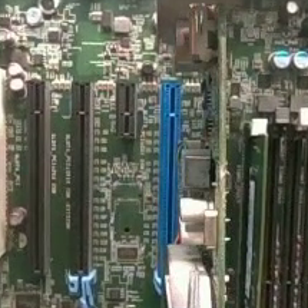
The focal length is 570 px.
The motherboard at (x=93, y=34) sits 0.265 m from the camera.
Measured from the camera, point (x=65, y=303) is 0.270 m away.
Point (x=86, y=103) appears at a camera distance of 0.260 m.
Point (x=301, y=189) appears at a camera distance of 0.268 m.
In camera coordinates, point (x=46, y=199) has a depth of 0.266 m.
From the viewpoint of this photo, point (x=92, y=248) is 0.270 m away.
